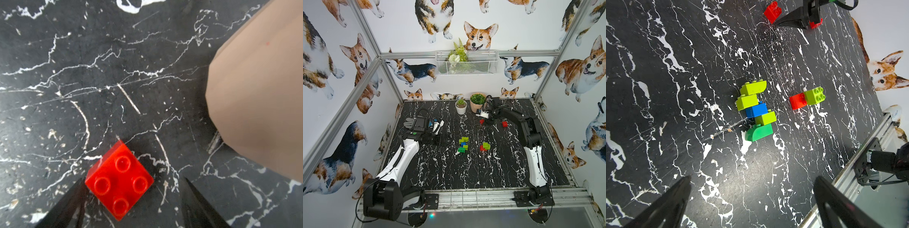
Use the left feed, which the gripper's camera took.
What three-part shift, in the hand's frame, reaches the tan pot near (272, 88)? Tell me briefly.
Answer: Go 65 mm right, 66 mm up and 1 mm back.
